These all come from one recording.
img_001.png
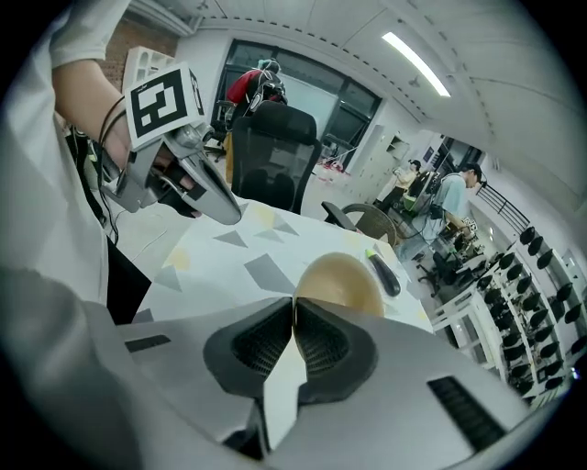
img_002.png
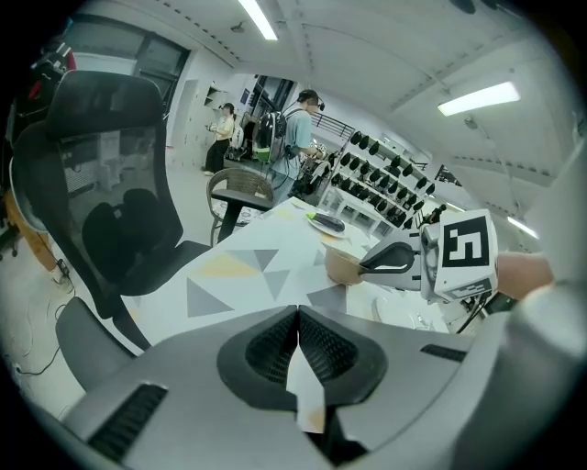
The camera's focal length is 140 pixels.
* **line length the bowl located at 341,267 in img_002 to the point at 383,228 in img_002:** 3.54 meters
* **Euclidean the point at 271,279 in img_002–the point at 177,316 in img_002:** 0.15 meters
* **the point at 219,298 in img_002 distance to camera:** 0.17 meters
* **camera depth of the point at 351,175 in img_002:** 2.32 meters
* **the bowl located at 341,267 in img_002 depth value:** 0.24 meters
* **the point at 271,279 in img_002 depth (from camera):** 0.23 meters
